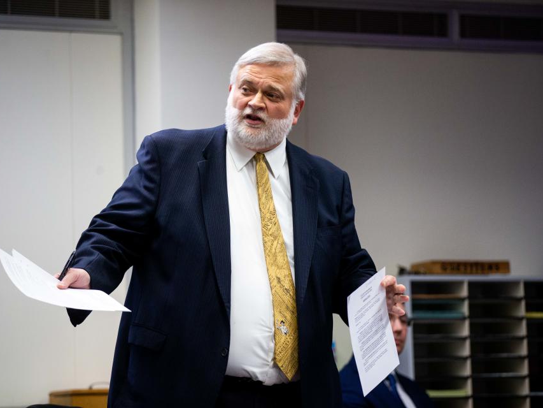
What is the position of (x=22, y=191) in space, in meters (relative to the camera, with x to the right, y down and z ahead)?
(-1.38, -0.07, 8.62)

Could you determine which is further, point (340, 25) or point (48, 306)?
point (340, 25)

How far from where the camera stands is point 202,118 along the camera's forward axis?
794 centimetres

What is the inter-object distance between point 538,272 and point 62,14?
383 centimetres

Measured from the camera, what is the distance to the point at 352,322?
385 cm

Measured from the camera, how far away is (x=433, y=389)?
9919mm

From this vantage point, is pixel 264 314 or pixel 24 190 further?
pixel 24 190

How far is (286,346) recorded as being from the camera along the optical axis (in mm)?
3584

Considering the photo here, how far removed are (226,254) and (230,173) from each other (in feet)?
1.31

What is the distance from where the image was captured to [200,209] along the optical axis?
365 centimetres

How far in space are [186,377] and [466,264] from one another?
21.1 feet

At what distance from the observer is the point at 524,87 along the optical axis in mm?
10846

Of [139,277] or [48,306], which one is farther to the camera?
[48,306]

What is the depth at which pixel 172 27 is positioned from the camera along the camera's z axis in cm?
803

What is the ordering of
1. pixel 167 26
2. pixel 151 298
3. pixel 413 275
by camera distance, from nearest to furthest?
pixel 151 298, pixel 167 26, pixel 413 275

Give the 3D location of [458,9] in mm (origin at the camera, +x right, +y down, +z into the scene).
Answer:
(1265, -1314, 10551)

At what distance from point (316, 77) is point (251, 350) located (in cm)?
678

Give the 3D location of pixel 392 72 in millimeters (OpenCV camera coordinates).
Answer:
(811, -877, 10435)

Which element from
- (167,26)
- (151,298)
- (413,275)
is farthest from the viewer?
(413,275)

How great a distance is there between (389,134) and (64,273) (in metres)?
7.38

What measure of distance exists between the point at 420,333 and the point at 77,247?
22.8 feet

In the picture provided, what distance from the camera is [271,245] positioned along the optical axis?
373 cm

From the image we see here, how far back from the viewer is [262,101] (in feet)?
13.2
